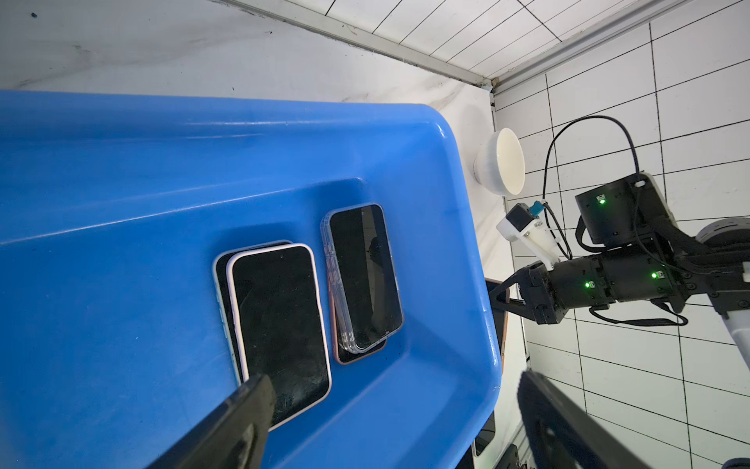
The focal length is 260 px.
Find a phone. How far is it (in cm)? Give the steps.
Location: (272, 277)
Opposite edges: (266, 247), (292, 418)
Span in pixels = √((292 − 266)² + (418 − 247)²) = 173 px
True span ≈ 14.8 cm
Distance = focal length × true span ÷ span in pixels = 260 × 14.8 ÷ 173 = 22.2 cm
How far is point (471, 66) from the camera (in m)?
0.549
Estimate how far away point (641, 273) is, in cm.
24.5
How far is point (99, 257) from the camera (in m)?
0.186
